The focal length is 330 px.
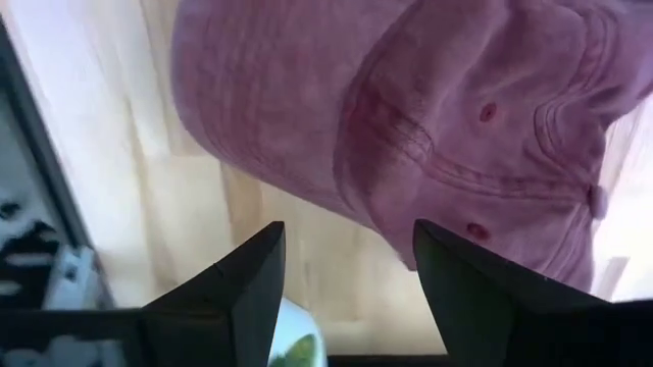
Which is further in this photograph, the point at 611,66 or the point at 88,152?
the point at 88,152

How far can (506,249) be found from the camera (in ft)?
0.51

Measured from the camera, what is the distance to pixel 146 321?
3.5 cm

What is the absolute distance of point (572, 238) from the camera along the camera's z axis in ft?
0.51

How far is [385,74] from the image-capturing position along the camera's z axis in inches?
5.63

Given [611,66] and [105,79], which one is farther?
[105,79]

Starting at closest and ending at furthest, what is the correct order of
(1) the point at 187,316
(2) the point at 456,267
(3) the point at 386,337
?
(1) the point at 187,316
(2) the point at 456,267
(3) the point at 386,337

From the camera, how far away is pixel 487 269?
2.82 inches

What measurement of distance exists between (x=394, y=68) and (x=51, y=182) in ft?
0.79

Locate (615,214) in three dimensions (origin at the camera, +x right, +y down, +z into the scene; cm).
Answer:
(19.6, 2.2, 22.2)

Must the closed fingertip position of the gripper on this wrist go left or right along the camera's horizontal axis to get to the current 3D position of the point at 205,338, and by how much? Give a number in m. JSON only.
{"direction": "left", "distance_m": 0.028}

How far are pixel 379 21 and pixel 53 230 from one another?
0.882 ft

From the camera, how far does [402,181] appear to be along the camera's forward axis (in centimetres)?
15.4

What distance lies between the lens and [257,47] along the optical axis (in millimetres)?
152

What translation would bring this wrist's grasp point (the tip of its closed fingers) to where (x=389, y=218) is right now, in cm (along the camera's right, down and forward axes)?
(2.1, 0.0, 5.7)

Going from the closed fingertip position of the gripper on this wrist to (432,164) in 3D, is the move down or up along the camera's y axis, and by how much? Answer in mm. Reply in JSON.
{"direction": "up", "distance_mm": 27}

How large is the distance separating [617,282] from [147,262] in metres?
0.37

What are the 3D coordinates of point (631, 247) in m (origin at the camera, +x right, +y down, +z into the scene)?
(0.215, 0.046, 0.232)

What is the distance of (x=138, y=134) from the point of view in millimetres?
214

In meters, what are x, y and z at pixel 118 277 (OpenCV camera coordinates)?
(-0.174, 0.081, 0.279)

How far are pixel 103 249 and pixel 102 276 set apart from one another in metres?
0.03

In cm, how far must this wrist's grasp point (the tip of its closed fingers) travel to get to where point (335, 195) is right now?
6.8

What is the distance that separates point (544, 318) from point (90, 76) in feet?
0.78

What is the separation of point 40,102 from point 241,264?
21.1 centimetres

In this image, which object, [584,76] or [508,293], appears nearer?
[508,293]

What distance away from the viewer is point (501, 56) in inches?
5.38

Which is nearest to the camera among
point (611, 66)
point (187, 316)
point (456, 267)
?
point (187, 316)
